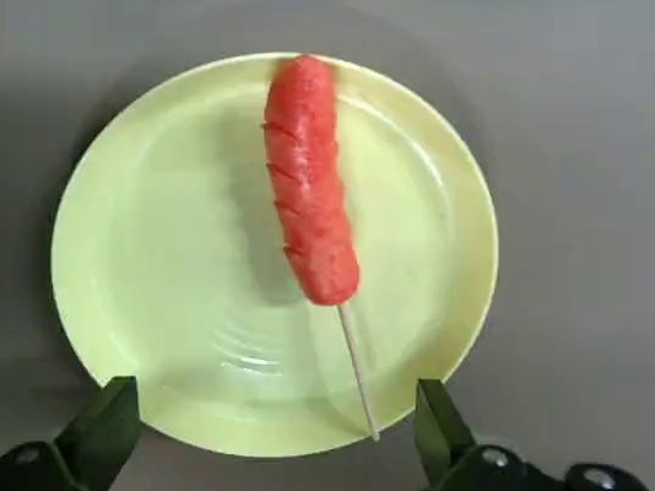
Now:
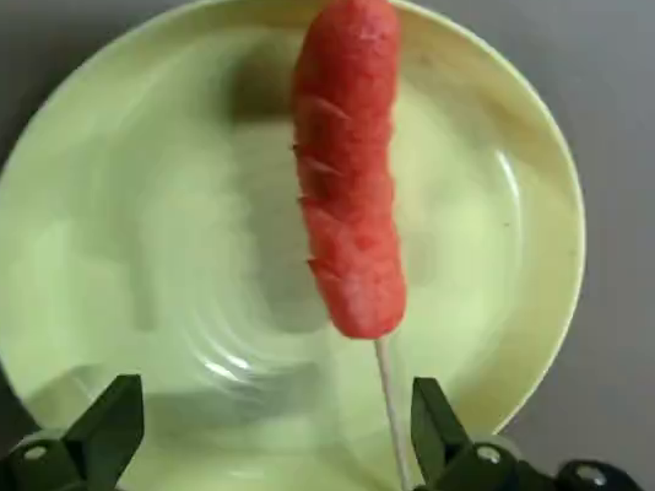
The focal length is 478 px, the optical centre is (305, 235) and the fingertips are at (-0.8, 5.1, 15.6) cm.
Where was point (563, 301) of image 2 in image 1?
[487, 271]
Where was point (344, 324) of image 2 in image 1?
[310, 294]
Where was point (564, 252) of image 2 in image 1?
[484, 236]
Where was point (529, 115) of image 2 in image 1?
[442, 134]
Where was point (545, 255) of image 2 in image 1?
[471, 238]
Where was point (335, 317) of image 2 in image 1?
[304, 289]
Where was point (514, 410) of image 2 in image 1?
[458, 361]
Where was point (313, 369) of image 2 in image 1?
[296, 333]
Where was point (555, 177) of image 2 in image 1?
[468, 178]
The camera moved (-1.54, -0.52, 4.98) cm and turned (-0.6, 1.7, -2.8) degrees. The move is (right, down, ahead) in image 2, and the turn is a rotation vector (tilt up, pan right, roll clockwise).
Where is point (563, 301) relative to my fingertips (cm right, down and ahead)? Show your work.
In image 1: (487, 271)
Lens distortion: small
Corrected for the turn = (487, 271) rotated by (0.6, -1.7, 2.8) degrees = (469, 274)
Disparity in x = 469 − 563 = -94 px
Pixels from centre = 469 − 305 = 164 px
Depth = (focal length × move right − pixels from centre × move ahead) ÷ disparity = (478 × (-1.54) − 164 × 4.98) ÷ (-94) = (-736.12 − 816.72) ÷ (-94) = -1552.84 ÷ (-94) = 16.5 cm
Right of the camera = (x − centre x) × depth ÷ focal length = (563 − 305) × 16.5 ÷ 478 = 8.9 cm
Down from the camera = (y − centre y) × depth ÷ focal length = (301 − 235) × 16.5 ÷ 478 = 2.3 cm
Offset = (right, down, depth) − fingertips = (8.9, 2.3, 16.5) − (-0.8, 5.1, 15.6) = (9.7, -2.8, 0.9) cm
Between the fingers? no
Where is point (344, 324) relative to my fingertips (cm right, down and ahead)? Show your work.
In image 1: (310, 294)
Lens distortion: small
Corrected for the turn = (310, 294) rotated by (0.6, -1.7, 2.8) degrees = (293, 289)
Disparity in x = 293 − 344 = -51 px
Pixels from centre = 293 − 305 = -12 px
Depth = (focal length × move right − pixels from centre × move ahead) ÷ disparity = (478 × (-1.54) − (-12) × 4.98) ÷ (-51) = (-736.12 − (-59.76)) ÷ (-51) = -676.36 ÷ (-51) = 13.3 cm
Right of the camera = (x − centre x) × depth ÷ focal length = (344 − 305) × 13.3 ÷ 478 = 1.1 cm
Down from the camera = (y − centre y) × depth ÷ focal length = (324 − 235) × 13.3 ÷ 478 = 2.5 cm
Offset = (right, down, depth) − fingertips = (1.1, 2.5, 13.3) − (-0.8, 5.1, 15.6) = (1.9, -2.6, -2.3) cm
Between the fingers? no
